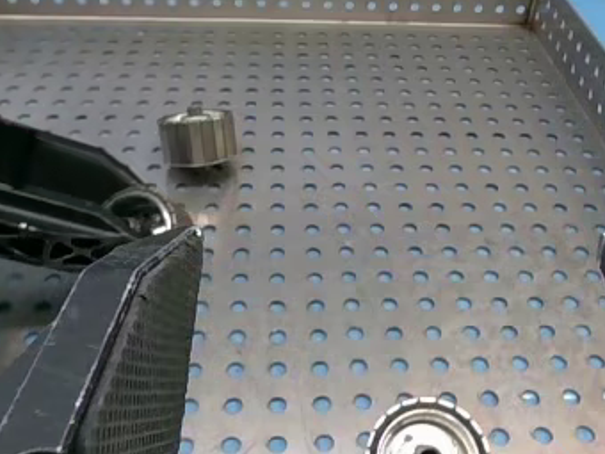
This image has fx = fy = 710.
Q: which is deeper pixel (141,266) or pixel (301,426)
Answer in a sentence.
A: Pixel (301,426) lies farther out.
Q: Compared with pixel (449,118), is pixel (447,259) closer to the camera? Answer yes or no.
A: Yes.
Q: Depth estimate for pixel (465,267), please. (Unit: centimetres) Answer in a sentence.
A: I'd estimate 29.1 centimeters.
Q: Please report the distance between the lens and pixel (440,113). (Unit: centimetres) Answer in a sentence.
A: It's 38.1 centimeters away.
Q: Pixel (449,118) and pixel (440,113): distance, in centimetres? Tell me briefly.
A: 0.6 centimeters
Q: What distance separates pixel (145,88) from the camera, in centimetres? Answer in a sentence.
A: I'd estimate 38.9 centimeters.
